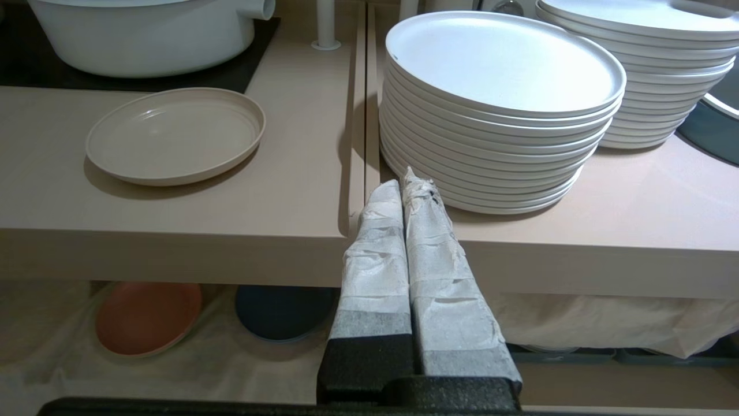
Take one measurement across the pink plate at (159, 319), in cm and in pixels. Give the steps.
True size ≈ 20.0 cm
Endpoints: (95, 318), (197, 320)
Size in the image = √((197 - 95)² + (320 - 318)²) = 102 px
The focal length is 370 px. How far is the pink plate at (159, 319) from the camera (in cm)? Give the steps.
Depth = focal length × true size / size in the image = 370 × 20.0 / 102 = 72.5 cm
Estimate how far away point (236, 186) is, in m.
0.399
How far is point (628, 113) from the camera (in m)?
0.444
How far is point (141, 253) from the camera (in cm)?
36.3
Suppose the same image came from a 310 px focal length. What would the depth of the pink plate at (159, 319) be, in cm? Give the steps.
Depth = focal length × true size / size in the image = 310 × 20.0 / 102 = 60.8 cm
